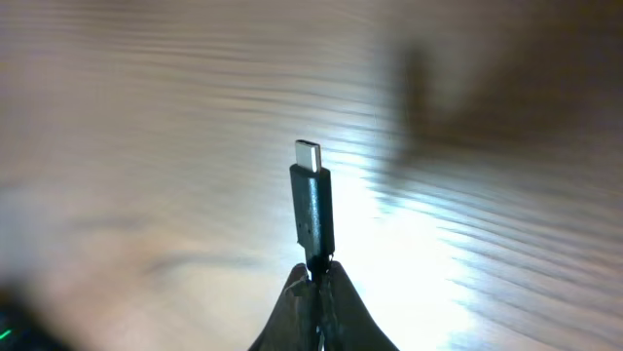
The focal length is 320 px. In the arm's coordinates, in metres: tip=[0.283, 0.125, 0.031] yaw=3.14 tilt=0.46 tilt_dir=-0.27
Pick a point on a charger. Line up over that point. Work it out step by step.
Charger: pixel (311, 199)
Spot straight below the gripper: (357, 225)
Offset right in the image: about 0.001 m
Offset up in the image: about 0.029 m
Image right, in the arm's axes = (cos(yaw), sin(yaw)) = (cos(3.14), sin(3.14)) = (-1.000, 0.002)
Image up, in the arm's axes = (-sin(yaw), cos(yaw)) = (-0.002, -1.000)
Move = offset right * image right + offset up * image up = 0.001 * (-1.000, 0.002) + 0.029 * (-0.002, -1.000) = (-0.001, -0.029) m
Goal = tip + move = (0.283, 0.125) + (-0.001, -0.029) = (0.282, 0.096) m
Distance to move = sqrt((-0.001)^2 + (-0.029)^2) = 0.029 m
Already lined up (within 0.02 m)? 0.029 >= 0.02, so no
